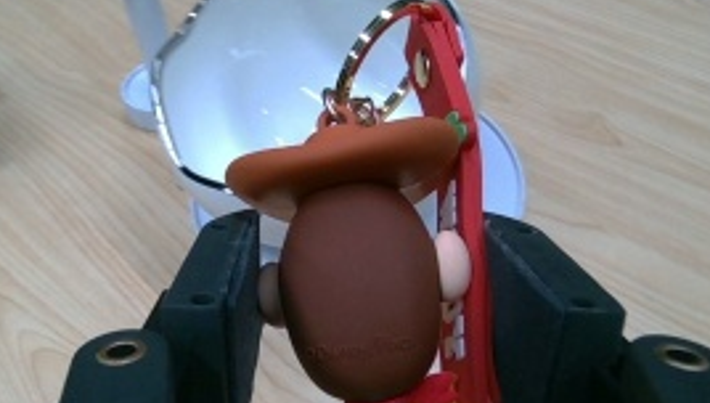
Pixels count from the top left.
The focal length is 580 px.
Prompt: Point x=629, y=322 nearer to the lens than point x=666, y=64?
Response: Yes

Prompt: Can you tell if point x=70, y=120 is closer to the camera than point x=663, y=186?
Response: No

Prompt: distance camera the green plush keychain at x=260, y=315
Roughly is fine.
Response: No green plush keychain in this image

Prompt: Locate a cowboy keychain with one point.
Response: x=361, y=279

